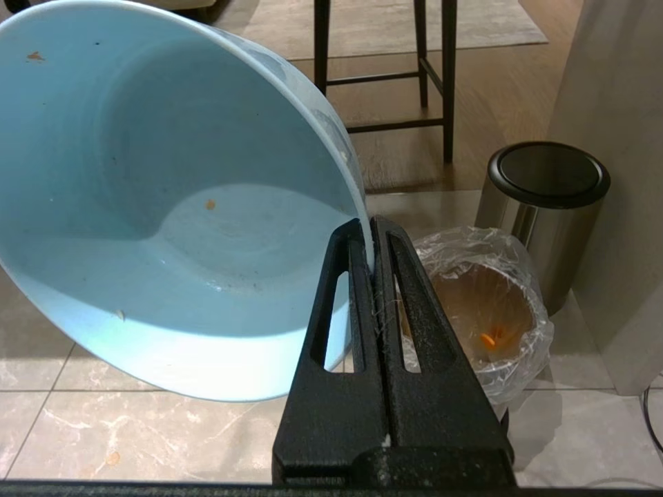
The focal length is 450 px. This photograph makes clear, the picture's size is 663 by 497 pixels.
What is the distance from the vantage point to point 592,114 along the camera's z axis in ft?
2.851

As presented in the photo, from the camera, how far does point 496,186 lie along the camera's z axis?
31.56 inches

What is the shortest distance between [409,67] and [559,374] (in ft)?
4.919

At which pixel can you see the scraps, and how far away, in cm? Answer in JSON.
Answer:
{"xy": [487, 339], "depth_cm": 72.5}

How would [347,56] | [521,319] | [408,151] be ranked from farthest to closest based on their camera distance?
[347,56] → [408,151] → [521,319]

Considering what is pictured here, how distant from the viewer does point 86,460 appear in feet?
2.599

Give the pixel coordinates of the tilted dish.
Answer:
[150,208]

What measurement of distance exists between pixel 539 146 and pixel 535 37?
1609 mm

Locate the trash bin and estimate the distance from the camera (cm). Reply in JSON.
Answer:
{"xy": [481, 311], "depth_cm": 70.3}

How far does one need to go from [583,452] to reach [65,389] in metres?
0.993

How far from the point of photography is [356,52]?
2.095 m

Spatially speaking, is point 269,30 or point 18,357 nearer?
point 18,357

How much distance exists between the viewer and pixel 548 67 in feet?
6.162

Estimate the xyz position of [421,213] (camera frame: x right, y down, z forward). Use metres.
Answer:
(0.247, -0.096, 1.230)

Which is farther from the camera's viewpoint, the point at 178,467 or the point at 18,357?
the point at 18,357

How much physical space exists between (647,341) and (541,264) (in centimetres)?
20.9

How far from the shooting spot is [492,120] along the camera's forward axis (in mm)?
1586

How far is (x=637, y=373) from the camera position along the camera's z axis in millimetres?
773

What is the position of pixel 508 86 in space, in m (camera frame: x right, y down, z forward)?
(0.710, -0.652, 1.776)

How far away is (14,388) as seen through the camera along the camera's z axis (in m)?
0.910
